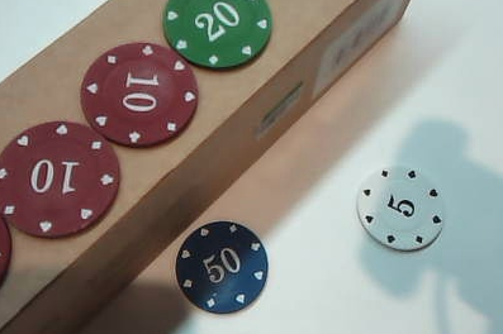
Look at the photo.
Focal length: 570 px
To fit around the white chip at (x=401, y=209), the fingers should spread 3.8 cm.
